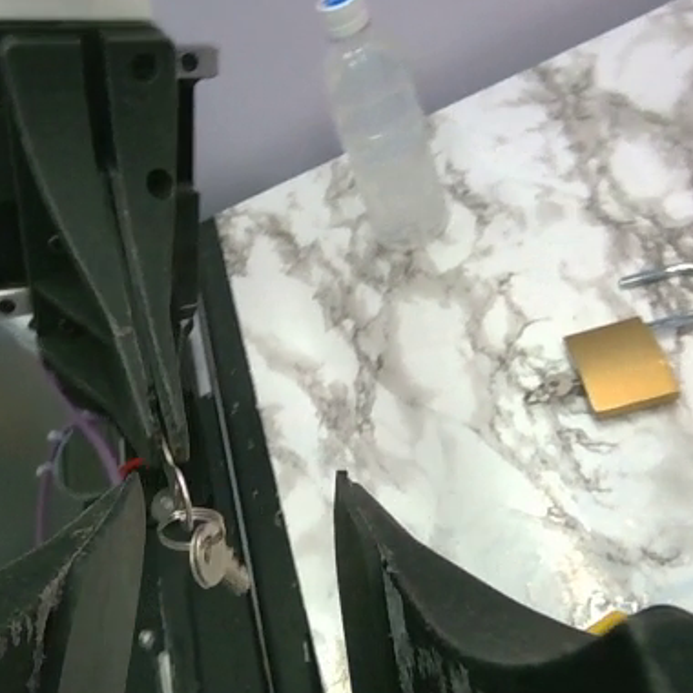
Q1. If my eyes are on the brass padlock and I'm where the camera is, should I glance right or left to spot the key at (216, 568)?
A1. Left.

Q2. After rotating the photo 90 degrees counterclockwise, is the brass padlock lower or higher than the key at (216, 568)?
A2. Higher.

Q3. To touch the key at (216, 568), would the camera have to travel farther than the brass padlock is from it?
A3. No.

